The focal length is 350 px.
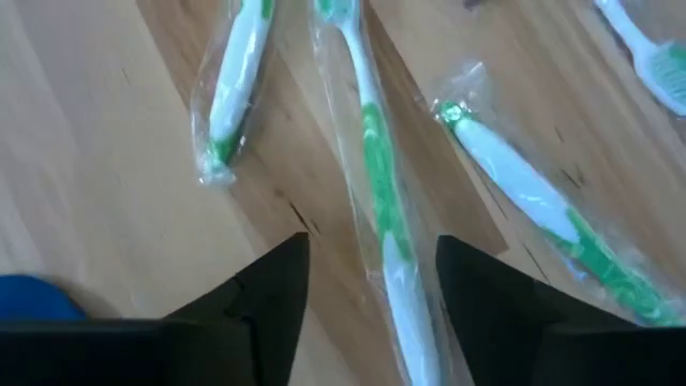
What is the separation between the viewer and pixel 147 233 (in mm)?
131

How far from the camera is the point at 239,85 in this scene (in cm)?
13.7

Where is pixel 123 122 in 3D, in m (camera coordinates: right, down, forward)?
(-0.088, -0.029, 0.137)

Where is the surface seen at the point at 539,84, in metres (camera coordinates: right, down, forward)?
(0.083, -0.048, 0.146)

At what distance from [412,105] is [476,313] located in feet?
0.293

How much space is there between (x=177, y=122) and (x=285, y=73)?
4.8cm

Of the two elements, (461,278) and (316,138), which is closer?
(461,278)

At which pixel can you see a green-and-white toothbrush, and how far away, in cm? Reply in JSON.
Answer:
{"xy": [377, 161], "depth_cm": 13.4}

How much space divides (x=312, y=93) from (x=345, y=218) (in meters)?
0.053

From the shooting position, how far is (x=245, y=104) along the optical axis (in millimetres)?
138

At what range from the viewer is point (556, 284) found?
0.135 metres

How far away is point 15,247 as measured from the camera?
0.421ft

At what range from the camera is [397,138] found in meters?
0.140

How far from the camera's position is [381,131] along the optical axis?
0.451ft

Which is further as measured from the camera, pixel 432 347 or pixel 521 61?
pixel 521 61

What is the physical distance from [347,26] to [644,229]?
0.481ft

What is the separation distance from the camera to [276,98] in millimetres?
141

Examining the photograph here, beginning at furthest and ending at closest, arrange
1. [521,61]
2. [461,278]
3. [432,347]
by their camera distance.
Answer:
[521,61]
[432,347]
[461,278]
